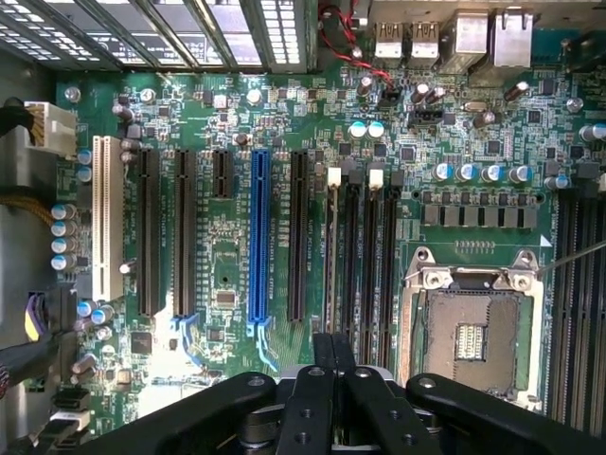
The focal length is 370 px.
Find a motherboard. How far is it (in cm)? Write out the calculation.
Position in the image: (259, 212)
Edge pixels: (63, 245), (557, 220)
Size in the image = √((557 − 63)² + (245 − 220)²) = 495 px
Physical size ≈ 26.7 cm
Depth = focal length × physical size / size in the image = 370 × 26.7 / 495 = 20.0 cm
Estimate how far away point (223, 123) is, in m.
0.202
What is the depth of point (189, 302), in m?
0.202
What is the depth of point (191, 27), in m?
0.159
